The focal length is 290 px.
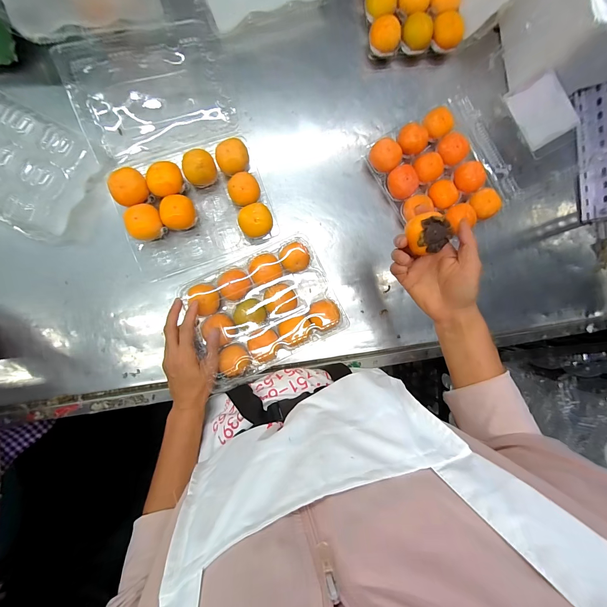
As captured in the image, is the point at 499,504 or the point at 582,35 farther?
the point at 582,35

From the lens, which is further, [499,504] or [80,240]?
[80,240]

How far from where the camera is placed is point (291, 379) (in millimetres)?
395

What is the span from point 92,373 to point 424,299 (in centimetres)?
52.0

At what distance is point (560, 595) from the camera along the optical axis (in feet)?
0.44

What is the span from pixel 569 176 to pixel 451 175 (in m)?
0.23

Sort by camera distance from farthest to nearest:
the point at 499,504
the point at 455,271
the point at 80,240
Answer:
the point at 80,240 → the point at 455,271 → the point at 499,504

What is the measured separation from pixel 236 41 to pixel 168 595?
0.67 m

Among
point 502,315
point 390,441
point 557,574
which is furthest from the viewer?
point 502,315

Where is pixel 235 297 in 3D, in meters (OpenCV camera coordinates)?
(-0.103, -0.010, 0.435)

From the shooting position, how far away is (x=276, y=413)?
1.143ft

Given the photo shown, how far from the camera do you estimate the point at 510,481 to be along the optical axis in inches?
6.96

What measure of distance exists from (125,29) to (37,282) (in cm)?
40.0

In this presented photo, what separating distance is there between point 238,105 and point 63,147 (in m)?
0.26

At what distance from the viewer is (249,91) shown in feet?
1.54

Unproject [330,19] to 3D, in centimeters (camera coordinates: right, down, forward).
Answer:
(4.5, -47.9, 48.4)

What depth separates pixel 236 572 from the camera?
170mm

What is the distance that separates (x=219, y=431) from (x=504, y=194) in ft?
1.95

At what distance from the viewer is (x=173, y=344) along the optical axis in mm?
408

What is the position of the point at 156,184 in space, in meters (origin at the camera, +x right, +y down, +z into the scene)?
(-0.214, -0.173, 0.418)

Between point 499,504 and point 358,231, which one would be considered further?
point 358,231

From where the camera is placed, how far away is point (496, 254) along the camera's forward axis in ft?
1.71

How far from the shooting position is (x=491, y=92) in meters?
0.45
